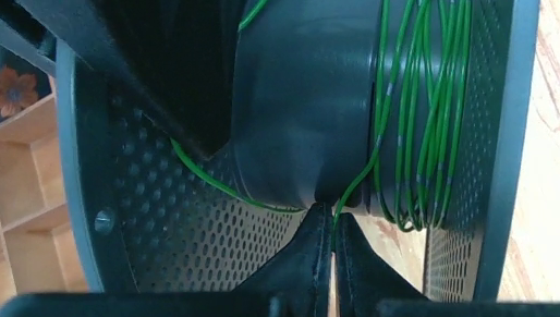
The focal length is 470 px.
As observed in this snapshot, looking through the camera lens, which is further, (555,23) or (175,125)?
(555,23)

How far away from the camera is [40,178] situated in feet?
1.488

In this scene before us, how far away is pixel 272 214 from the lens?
0.161 m

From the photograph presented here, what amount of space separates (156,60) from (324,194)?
67mm

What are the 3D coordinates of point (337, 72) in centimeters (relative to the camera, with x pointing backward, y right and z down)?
(-11.4, 1.4, -2.1)

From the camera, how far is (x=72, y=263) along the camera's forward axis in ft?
1.411

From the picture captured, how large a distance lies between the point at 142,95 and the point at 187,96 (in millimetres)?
13

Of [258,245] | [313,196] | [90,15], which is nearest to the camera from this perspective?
[90,15]

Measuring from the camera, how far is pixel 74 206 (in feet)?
0.268

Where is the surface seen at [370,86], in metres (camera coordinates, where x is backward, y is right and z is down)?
(-0.113, 0.022, -0.017)

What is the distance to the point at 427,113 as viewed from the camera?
0.111m

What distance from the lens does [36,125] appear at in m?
0.432

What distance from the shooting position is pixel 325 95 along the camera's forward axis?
116 mm

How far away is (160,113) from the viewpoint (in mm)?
89

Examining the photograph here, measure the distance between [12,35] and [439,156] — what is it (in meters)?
0.089

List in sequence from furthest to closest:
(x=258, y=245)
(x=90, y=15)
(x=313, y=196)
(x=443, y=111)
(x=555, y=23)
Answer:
(x=555, y=23)
(x=258, y=245)
(x=313, y=196)
(x=443, y=111)
(x=90, y=15)

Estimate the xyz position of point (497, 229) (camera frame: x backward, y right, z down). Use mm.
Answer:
(-61, 30, 10)

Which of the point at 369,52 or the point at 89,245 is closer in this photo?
the point at 89,245

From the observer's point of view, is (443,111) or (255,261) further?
(255,261)

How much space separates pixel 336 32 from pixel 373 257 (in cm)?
5.4

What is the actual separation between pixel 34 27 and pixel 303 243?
6.7cm

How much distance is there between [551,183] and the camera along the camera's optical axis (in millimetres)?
289

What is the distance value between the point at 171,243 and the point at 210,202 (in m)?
0.018
